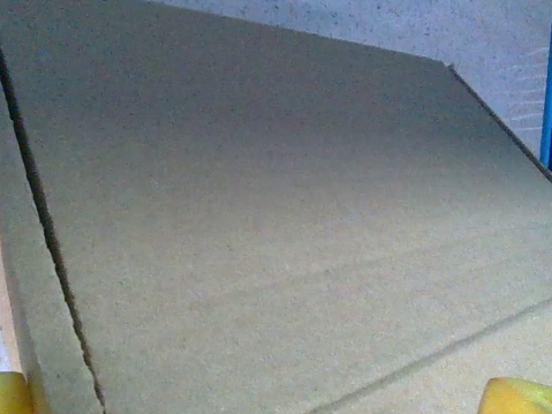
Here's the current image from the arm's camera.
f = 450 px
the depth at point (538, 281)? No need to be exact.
Approx. 19 cm.
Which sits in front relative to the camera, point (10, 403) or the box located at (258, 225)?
Point (10, 403).
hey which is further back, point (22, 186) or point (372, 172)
Point (372, 172).
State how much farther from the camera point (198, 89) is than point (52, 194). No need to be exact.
Approx. 6 cm.
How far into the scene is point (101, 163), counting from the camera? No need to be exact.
Approx. 12 cm.
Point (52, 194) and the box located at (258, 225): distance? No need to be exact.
Approx. 6 cm.
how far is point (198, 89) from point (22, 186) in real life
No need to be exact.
Approx. 8 cm.
